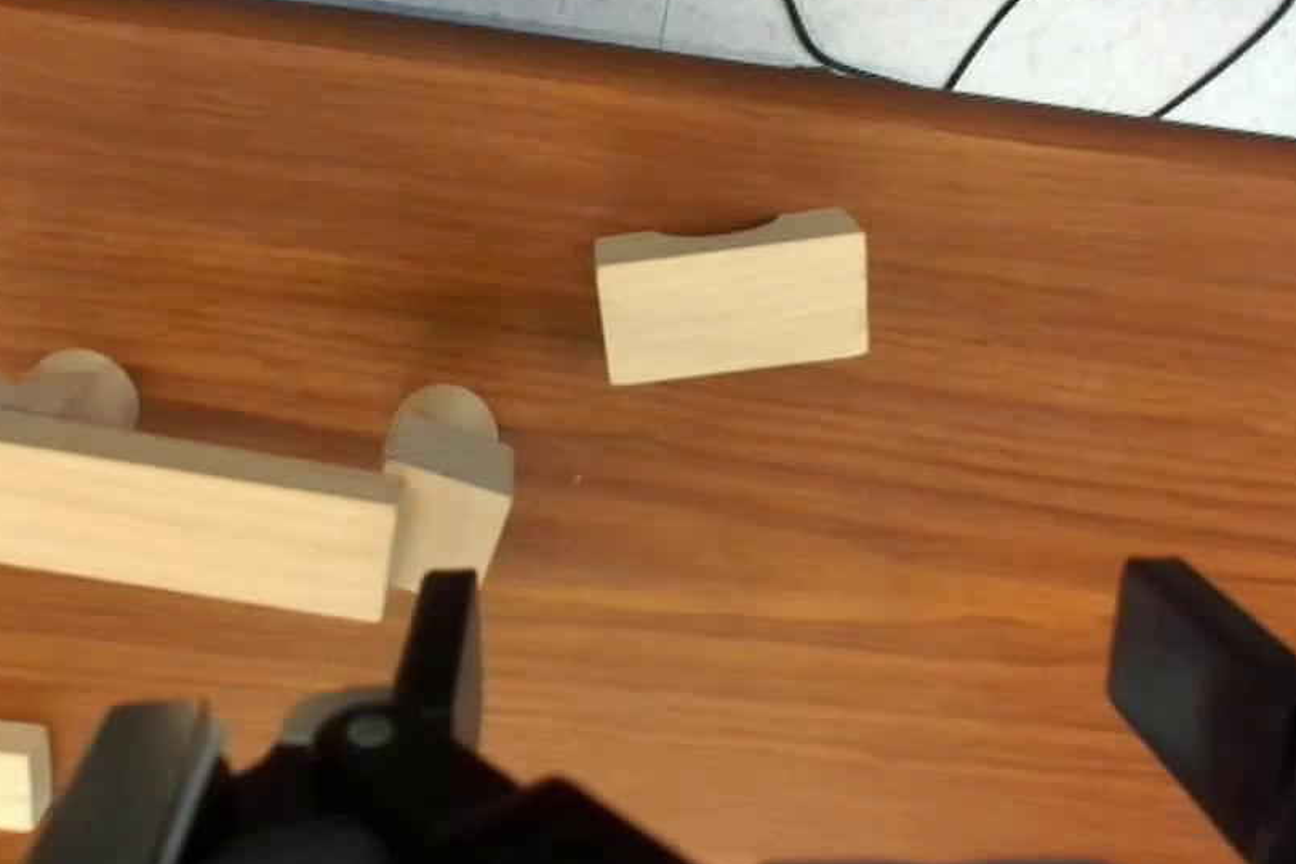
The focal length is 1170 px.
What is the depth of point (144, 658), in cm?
37.9
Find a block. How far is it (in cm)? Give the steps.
Pixel: (741, 301)
Edges: (600, 313), (866, 279)
Size in pixels = √((866 - 600)² + (313 - 279)²) = 268 px
Real size ≈ 6.3 cm
Distance = focal length × real size / size in pixels = 1170 × 6.3 / 268 = 27.5 cm
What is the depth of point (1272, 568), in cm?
36.7
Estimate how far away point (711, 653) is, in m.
0.38
